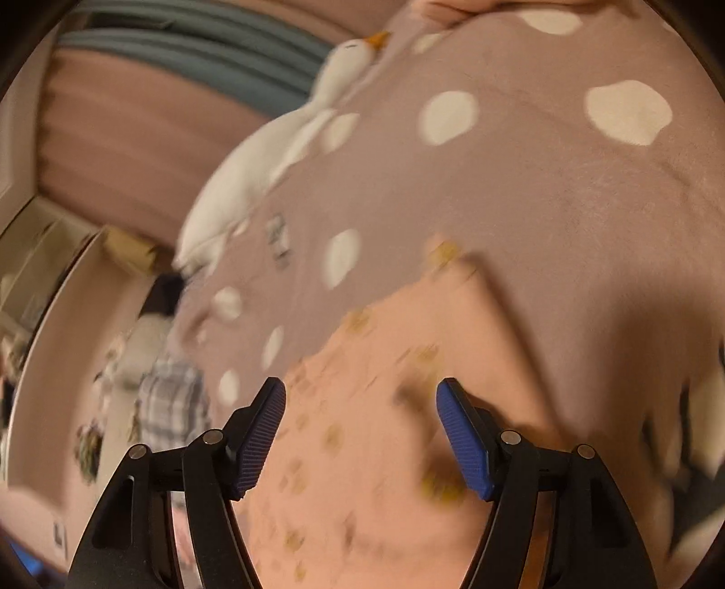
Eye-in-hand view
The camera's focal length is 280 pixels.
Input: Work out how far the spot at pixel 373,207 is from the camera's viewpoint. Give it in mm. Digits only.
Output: 301
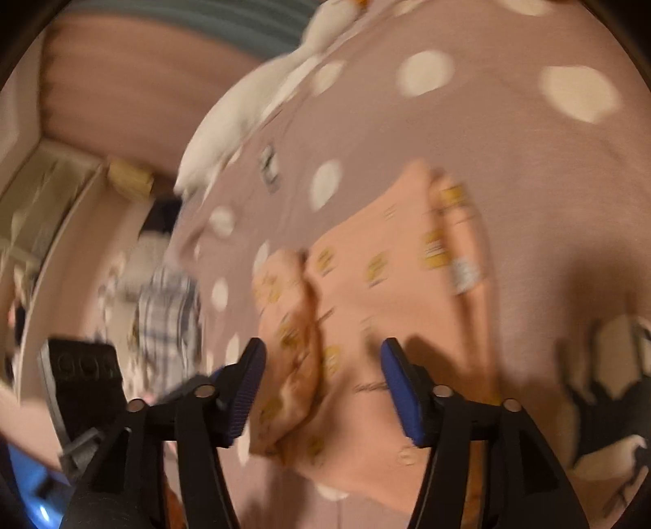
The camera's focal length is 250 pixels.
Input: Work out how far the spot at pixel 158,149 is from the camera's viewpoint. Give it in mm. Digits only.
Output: 1205
